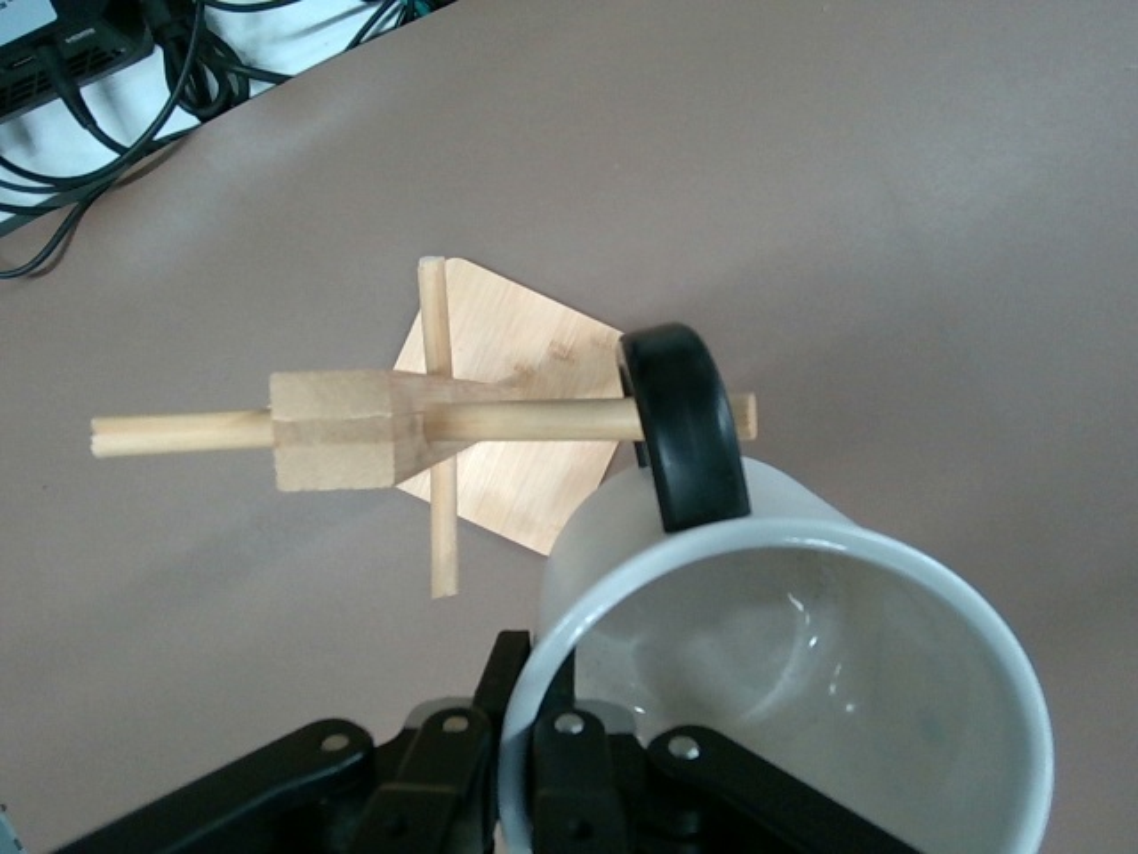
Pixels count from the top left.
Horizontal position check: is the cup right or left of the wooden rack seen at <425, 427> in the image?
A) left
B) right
B
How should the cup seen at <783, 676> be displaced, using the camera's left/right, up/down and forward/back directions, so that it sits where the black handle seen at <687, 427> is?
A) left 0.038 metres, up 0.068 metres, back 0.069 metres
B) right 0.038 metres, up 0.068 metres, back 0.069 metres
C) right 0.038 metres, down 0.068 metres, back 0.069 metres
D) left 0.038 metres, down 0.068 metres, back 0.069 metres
A
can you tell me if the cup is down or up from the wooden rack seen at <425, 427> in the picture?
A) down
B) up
A
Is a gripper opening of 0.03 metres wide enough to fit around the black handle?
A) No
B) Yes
B
